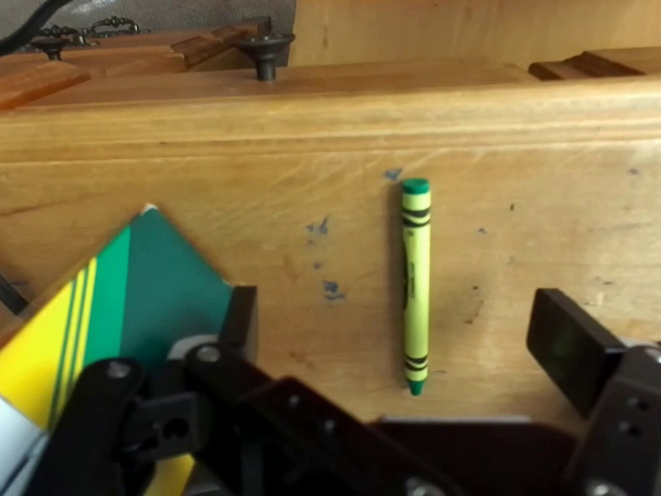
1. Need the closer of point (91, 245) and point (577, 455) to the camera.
point (577, 455)
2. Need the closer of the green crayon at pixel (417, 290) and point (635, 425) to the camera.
point (635, 425)
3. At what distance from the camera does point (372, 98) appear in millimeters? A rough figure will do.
164 mm
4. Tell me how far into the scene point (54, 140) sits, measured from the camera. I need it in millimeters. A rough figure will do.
172 mm
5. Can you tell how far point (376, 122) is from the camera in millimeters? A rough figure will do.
163 mm
